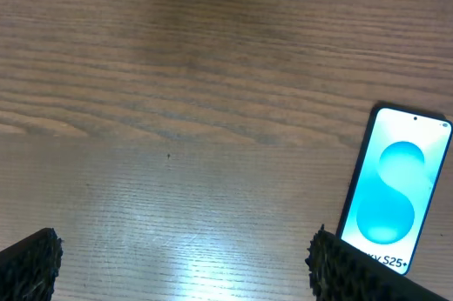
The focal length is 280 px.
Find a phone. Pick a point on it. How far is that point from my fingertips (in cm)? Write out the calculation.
Where the fingertips would meet: at (184, 245), depth: about 9.5 cm
Phone: at (409, 133), depth: about 26.3 cm
Forward = object depth - fingertip depth = 26.3 - 9.5 = 16.8 cm
Right of the fingertips: about 20.9 cm
Down from the fingertips: about -4.5 cm
Distance = sqrt(forward^2 + right^2 + down^2) = sqrt(16.8^2 + 20.9^2 + (-4.5)^2) = 27.2 cm
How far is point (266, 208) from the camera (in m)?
0.28
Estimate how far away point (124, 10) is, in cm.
25.9
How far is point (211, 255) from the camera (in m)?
0.28
